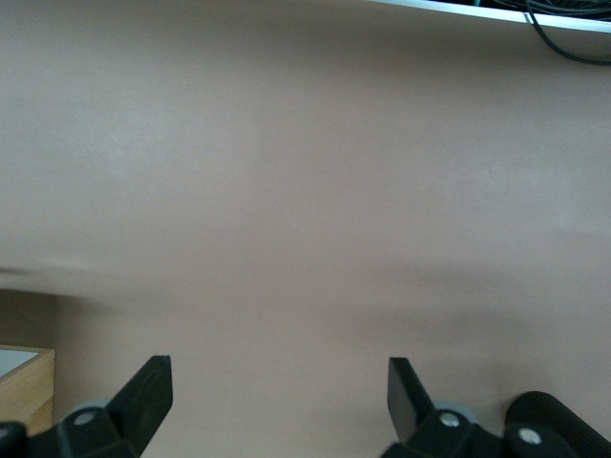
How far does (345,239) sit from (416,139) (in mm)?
176

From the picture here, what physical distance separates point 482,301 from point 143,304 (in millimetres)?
508

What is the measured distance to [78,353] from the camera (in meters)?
0.552

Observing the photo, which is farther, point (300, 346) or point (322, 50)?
point (300, 346)

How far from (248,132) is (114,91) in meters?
0.197

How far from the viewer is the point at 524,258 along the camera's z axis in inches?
21.68

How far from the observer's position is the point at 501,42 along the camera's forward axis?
20.51 inches

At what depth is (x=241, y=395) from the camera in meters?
0.560

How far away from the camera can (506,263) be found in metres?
0.551

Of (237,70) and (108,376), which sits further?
(108,376)

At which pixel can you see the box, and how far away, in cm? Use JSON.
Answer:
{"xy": [24, 391], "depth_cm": 48.6}

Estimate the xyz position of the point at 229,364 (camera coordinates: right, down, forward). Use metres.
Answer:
(-0.118, 0.202, 0.556)

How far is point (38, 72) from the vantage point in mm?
511

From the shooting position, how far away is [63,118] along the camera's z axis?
518 millimetres

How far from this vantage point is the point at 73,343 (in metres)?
0.551

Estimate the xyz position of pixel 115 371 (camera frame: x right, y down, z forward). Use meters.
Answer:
(-0.291, 0.214, 0.555)

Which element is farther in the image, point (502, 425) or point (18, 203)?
point (502, 425)

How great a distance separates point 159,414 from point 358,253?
428 mm
